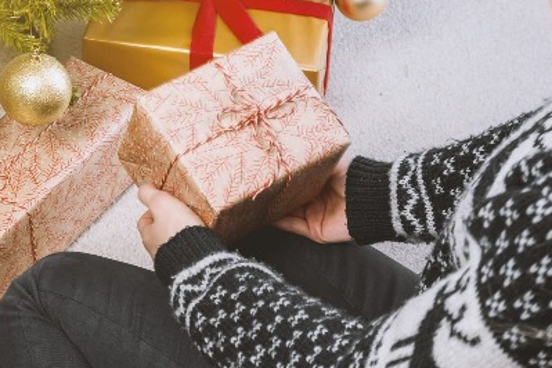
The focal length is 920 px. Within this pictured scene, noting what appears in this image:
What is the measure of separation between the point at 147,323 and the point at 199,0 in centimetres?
66

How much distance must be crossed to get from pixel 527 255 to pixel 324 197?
1.76 ft

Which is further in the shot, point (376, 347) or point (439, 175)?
point (439, 175)

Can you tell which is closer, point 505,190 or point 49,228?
point 505,190

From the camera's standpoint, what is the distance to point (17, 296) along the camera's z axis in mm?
948

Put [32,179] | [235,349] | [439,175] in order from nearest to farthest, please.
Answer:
[235,349] → [439,175] → [32,179]

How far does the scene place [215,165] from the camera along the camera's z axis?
3.14ft

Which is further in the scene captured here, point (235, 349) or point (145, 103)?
point (145, 103)

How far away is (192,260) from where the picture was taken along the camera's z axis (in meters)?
0.82

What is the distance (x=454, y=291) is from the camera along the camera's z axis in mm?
595

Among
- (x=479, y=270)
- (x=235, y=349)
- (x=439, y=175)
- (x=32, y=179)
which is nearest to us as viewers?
(x=479, y=270)

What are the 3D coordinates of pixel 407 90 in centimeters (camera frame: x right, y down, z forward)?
(22, -16, 159)

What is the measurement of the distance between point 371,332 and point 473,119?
3.10 feet

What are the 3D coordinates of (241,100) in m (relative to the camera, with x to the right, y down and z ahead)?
(-0.04, -0.09, 1.00)

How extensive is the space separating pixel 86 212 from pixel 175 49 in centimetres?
27

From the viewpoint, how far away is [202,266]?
804 millimetres

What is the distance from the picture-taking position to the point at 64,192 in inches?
47.3

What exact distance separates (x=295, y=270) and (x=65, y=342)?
0.26 metres

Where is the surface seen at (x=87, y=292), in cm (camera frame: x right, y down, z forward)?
(-19, 11, 92)

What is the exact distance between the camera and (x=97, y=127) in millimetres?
1237

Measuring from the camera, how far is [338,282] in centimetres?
98

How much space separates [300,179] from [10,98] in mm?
388

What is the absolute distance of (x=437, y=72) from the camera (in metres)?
1.63
